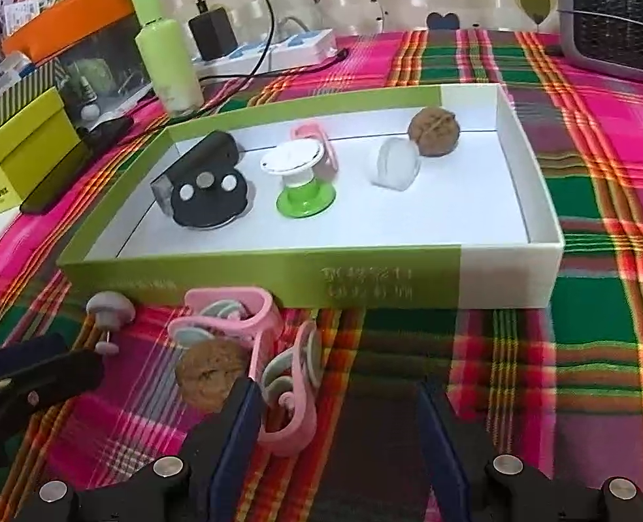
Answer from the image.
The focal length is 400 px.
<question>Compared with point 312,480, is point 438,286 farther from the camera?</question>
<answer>yep</answer>
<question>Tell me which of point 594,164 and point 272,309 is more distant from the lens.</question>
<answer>Point 594,164 is further.</answer>
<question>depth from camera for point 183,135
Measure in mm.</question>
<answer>286 mm, roughly.</answer>
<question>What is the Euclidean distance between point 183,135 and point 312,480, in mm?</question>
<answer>They're about 258 mm apart.</answer>
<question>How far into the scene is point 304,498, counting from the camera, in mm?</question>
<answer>Estimated at 116 mm.</answer>
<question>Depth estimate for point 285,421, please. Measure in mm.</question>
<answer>126 mm.</answer>
